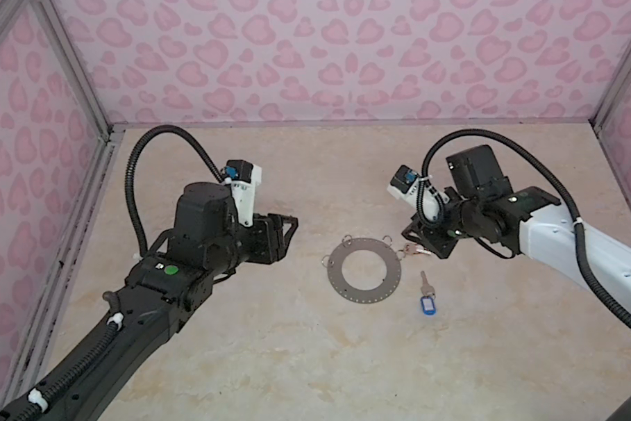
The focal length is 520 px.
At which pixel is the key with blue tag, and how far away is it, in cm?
(428, 307), 92.9 cm
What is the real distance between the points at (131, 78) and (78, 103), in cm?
13.5
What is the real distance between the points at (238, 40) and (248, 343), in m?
0.600
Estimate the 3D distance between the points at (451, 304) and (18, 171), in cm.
82.7
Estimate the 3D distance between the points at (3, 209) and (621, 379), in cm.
108.8
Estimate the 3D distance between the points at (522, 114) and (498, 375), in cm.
63.9
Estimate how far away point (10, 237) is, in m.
0.934
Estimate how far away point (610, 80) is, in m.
1.172
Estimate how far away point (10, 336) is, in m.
0.925
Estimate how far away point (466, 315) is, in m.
0.930
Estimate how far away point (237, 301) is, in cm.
95.3
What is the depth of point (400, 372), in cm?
86.3
